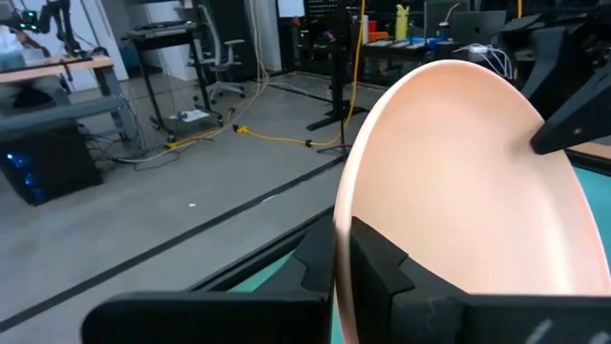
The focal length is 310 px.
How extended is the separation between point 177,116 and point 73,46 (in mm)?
1117

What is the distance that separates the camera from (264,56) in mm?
4852

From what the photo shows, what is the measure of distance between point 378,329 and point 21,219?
2.746m

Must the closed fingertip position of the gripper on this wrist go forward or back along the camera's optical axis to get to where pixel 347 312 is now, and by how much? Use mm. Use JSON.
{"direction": "back", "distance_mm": 22}

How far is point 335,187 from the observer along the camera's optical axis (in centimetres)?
214.9

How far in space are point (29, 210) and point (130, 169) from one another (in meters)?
0.691

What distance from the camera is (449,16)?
2266 millimetres

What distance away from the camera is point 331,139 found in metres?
2.882

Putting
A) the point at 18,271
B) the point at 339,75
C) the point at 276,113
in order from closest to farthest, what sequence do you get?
the point at 18,271
the point at 339,75
the point at 276,113

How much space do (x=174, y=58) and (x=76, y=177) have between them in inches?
108.35

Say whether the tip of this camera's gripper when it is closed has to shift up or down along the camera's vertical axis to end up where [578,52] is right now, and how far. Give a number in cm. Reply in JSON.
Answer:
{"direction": "up", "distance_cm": 9.9}

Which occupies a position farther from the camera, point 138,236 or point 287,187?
point 287,187

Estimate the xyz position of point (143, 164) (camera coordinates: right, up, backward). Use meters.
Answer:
(-1.402, 0.087, -2.620)

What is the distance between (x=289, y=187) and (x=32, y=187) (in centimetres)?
178.2

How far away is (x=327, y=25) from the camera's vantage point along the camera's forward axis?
2.484 metres

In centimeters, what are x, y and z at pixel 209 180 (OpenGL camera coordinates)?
(-74.6, -3.8, -233.6)

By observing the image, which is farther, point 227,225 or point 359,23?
point 359,23

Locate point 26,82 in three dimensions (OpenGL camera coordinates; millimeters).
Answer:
(-2245, 735, -2437)

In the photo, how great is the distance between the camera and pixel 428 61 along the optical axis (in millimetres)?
2032

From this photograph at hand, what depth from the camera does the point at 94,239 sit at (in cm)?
180.0

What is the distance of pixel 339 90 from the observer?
10.559ft

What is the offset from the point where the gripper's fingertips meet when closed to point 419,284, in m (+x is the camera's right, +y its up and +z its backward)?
(0.012, -0.003, 0.048)

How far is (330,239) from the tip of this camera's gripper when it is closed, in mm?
25

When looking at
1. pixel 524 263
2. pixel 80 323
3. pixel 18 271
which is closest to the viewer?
pixel 524 263

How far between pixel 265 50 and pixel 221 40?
1.111m

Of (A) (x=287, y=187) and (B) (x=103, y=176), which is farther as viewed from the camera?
(B) (x=103, y=176)

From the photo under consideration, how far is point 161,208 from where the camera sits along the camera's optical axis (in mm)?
2036
